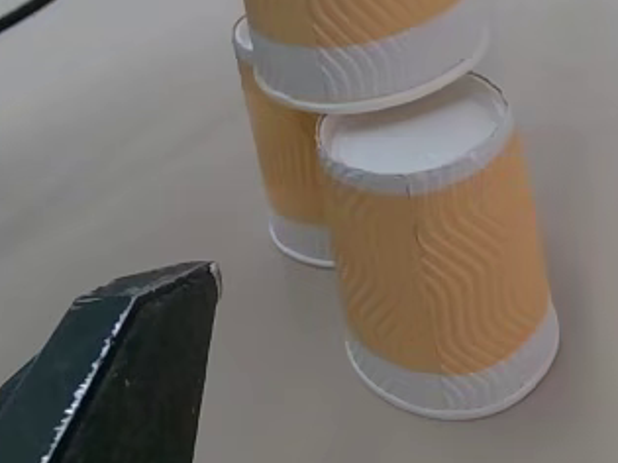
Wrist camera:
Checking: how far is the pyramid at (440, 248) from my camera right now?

around 19.4 centimeters

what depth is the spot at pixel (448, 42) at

around 19.6 centimeters

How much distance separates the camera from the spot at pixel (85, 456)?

around 6.4 centimeters

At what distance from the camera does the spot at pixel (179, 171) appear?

around 37.1 centimeters

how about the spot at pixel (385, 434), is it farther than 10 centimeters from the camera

yes

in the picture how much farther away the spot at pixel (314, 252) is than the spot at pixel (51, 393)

around 22.3 centimeters

